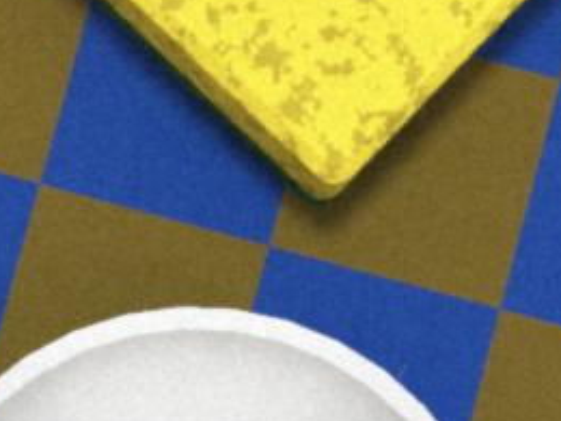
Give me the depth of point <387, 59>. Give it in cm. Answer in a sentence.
It's 13.4 cm away.
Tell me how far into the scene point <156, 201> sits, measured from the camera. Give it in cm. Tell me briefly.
Roughly 15.4 cm from the viewpoint.
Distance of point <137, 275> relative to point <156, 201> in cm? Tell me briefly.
Roughly 1.3 cm.
